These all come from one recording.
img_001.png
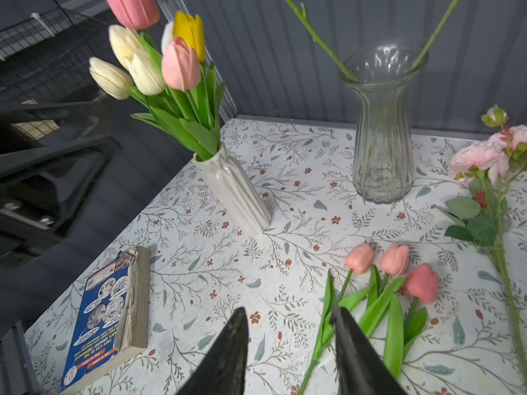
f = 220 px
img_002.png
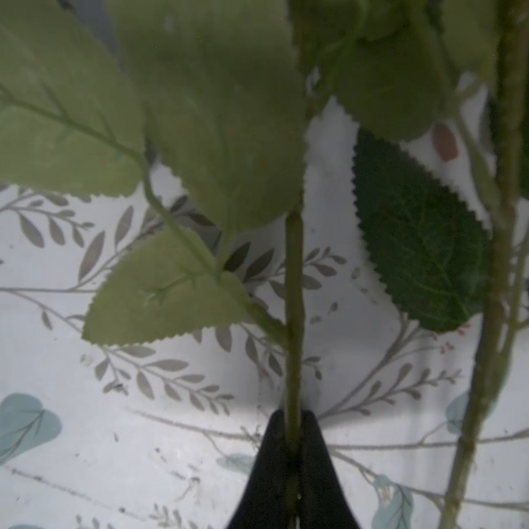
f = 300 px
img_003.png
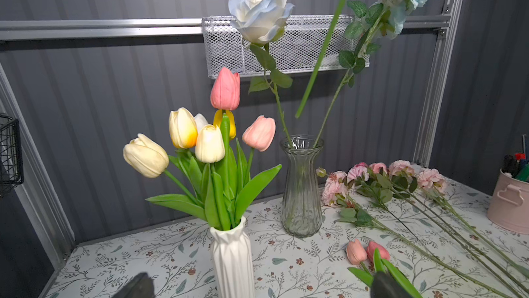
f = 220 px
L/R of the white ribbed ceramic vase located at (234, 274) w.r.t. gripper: left
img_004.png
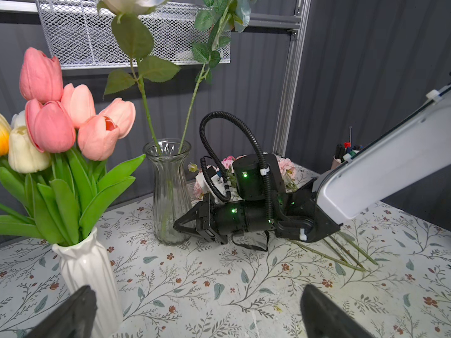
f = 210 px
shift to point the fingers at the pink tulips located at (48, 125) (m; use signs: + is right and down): -0.126, -0.043
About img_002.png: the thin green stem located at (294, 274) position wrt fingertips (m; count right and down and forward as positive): -0.002, -0.047, +0.011
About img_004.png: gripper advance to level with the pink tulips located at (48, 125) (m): 0.116
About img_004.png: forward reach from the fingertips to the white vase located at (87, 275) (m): 0.122
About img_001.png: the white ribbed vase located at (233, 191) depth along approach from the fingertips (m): 0.250
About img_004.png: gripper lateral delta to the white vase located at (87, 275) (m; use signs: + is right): -0.138
